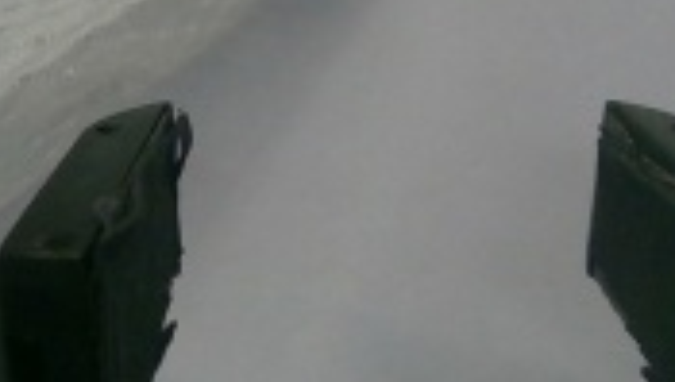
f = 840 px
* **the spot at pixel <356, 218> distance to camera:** 0.177m
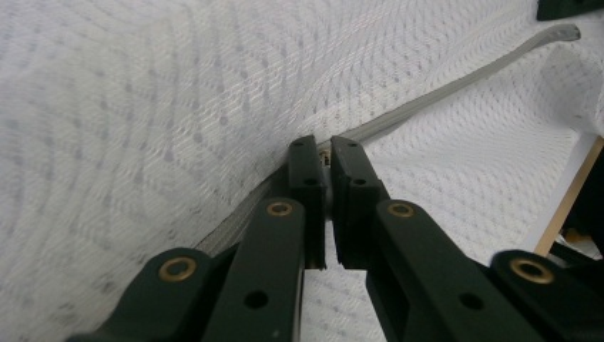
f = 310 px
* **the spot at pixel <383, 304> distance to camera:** 0.072m
